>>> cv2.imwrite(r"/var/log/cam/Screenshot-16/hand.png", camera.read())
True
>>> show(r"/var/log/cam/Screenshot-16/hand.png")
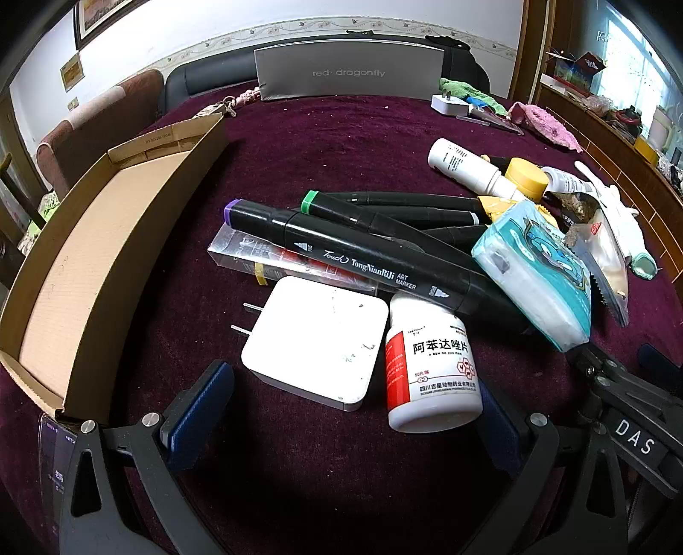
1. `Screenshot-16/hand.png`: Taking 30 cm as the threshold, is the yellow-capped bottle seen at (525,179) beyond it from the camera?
No
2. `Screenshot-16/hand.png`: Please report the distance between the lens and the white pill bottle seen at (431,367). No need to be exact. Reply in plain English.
I'd say 8 cm.
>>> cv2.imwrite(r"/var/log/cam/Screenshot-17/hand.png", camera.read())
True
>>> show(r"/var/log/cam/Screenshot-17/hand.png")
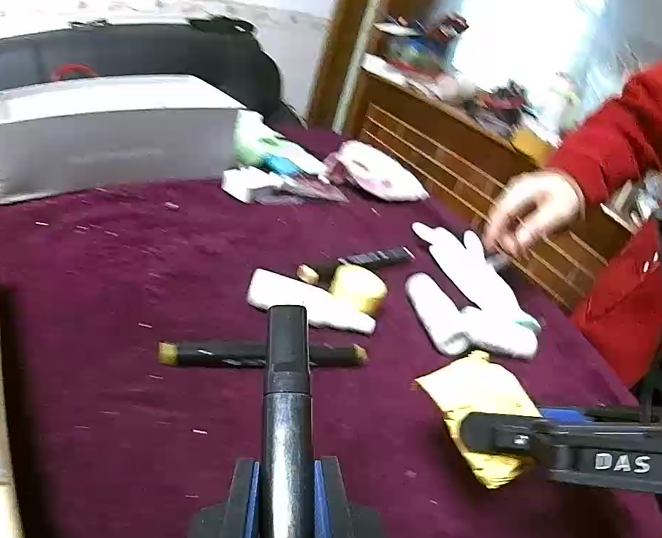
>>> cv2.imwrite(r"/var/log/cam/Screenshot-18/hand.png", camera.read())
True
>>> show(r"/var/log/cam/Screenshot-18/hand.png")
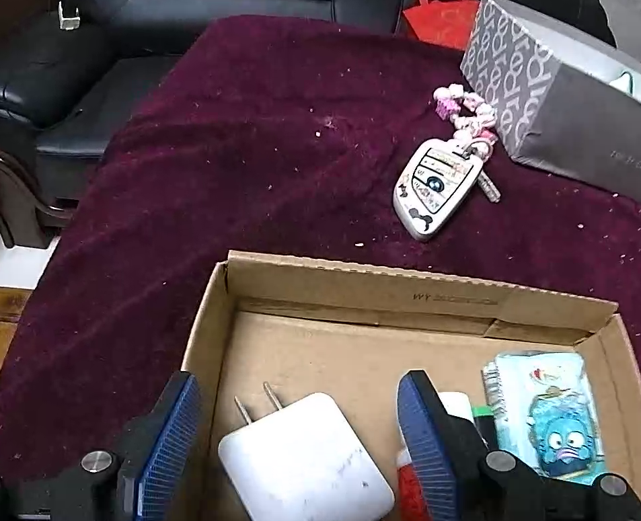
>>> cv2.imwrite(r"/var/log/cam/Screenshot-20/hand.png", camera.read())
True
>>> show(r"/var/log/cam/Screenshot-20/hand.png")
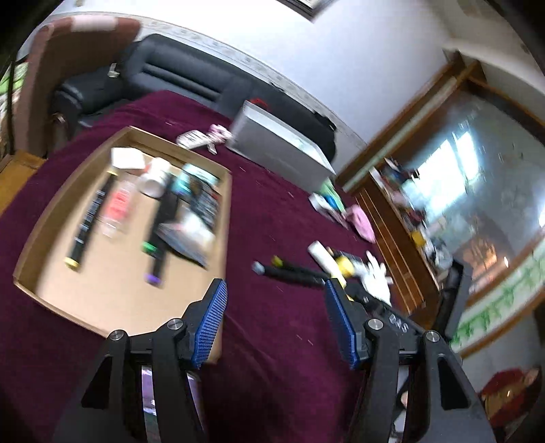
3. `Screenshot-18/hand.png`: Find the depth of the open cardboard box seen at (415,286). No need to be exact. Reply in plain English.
Close to 17 cm.
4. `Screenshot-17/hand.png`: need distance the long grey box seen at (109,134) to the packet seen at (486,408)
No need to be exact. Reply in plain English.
About 43 cm.
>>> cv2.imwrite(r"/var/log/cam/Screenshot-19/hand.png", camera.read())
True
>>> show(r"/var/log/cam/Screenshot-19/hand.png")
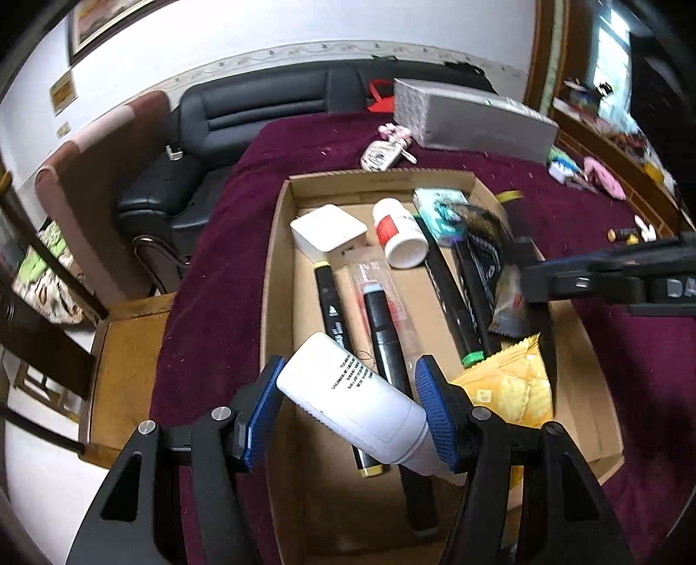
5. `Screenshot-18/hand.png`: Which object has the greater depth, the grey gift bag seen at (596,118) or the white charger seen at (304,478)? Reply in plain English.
the grey gift bag
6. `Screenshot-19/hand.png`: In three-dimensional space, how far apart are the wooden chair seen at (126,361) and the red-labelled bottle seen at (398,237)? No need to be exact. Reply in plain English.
That's roughly 61 cm.
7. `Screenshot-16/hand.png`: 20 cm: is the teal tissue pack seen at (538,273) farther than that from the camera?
No
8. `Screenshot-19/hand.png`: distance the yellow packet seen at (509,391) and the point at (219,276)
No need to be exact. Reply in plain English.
That's roughly 21 cm.
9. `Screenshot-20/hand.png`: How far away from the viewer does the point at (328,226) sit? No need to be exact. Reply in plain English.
Its depth is about 55 cm.
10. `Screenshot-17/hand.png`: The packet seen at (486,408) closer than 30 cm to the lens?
Yes
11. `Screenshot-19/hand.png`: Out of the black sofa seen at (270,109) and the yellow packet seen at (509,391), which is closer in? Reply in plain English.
That would be the yellow packet.
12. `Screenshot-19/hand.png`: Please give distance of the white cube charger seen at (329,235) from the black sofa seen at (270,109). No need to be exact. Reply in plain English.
Around 124 cm, point to point.
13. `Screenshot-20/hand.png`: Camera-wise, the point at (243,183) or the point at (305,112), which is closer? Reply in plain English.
The point at (243,183) is closer.
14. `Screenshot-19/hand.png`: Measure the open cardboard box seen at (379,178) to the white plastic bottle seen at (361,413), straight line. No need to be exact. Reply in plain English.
It's about 22 cm.
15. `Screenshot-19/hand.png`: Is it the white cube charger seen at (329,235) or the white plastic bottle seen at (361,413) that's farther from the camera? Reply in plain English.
The white cube charger is more distant.
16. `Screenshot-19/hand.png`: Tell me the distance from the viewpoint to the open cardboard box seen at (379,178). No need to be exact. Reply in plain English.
Around 24 cm.
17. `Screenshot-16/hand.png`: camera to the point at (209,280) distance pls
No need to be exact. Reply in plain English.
That's 14 cm.
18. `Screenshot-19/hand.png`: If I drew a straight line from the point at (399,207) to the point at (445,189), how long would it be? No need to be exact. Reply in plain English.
They're about 9 cm apart.
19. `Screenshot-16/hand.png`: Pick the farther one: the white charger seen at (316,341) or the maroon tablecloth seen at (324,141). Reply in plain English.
The maroon tablecloth is the farther one.
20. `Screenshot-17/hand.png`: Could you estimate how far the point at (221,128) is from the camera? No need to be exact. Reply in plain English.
48 cm from the camera.
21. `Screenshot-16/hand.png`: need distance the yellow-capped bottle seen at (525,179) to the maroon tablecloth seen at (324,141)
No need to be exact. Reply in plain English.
I'd say 19 cm.
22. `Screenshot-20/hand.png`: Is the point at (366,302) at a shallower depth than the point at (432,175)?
Yes
